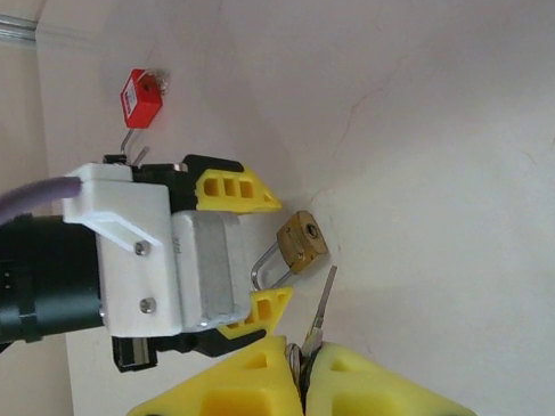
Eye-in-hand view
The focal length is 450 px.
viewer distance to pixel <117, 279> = 17.1 cm
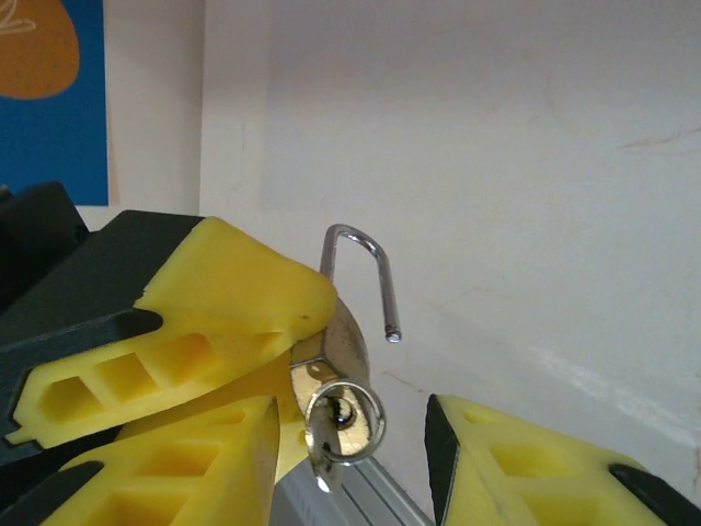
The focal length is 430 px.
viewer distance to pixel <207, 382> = 8.7 cm
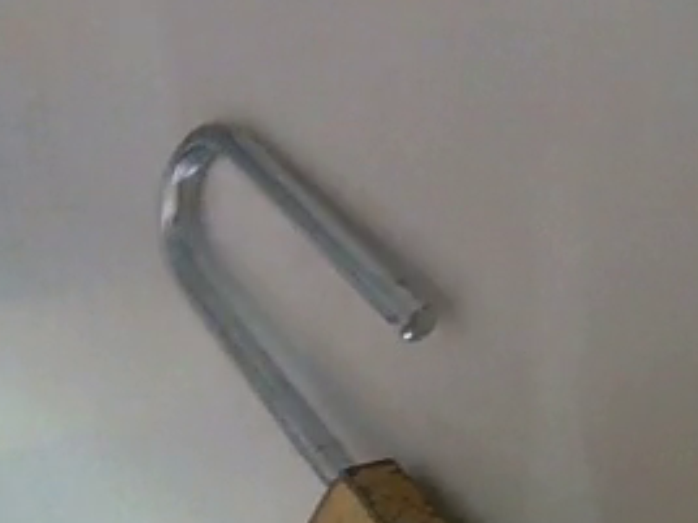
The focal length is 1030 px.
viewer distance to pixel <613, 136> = 8.9 cm
